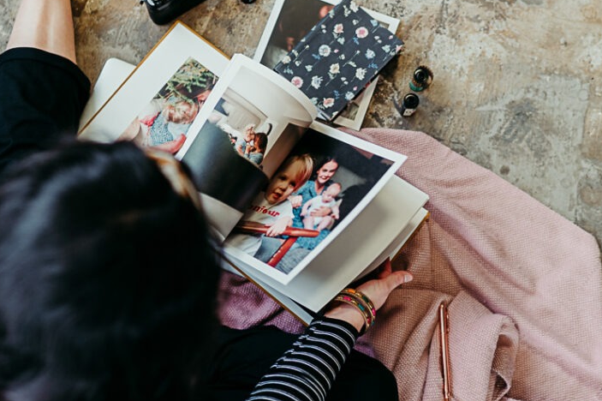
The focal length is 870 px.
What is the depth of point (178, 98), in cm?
122.4
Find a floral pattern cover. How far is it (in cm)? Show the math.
Location: (339, 57)
Endpoints: (301, 91), (378, 22)
Span in the image = √((378 − 301)² + (91 − 22)²) = 103 px
Real span ≈ 14.8 cm
Distance = focal length × real span / span in the image = 870 × 14.8 / 103 = 125.0 cm
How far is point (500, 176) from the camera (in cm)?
127.7
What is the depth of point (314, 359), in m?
1.08
